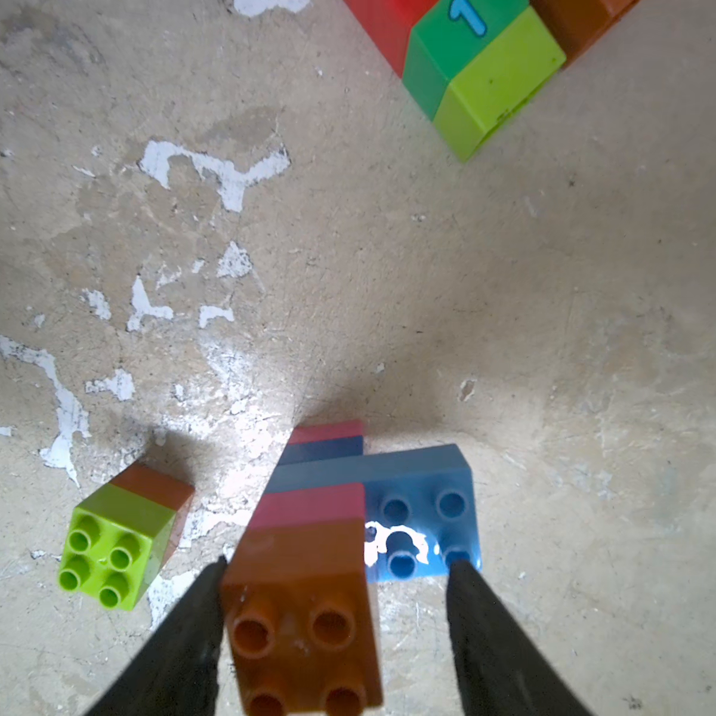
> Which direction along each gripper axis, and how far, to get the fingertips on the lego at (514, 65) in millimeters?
54 mm right, then 107 mm up, then 87 mm forward
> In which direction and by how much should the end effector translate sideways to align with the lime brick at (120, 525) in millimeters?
81 mm left
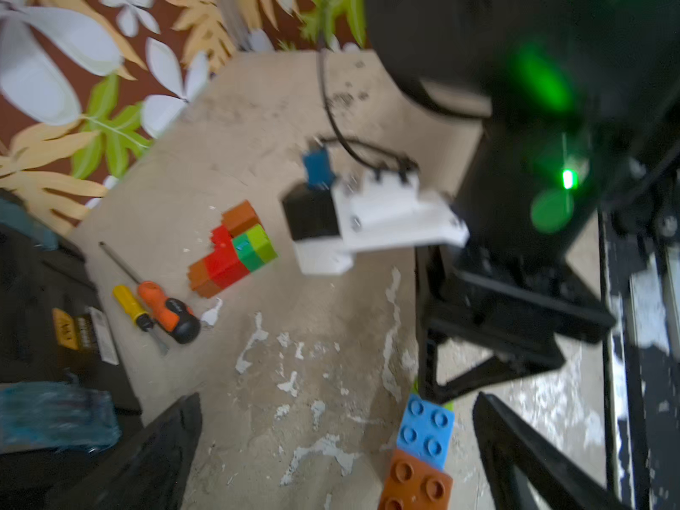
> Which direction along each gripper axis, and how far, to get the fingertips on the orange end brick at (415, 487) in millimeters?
42 mm right, then 94 mm down, then 24 mm forward
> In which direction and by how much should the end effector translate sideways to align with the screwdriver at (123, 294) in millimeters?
268 mm left
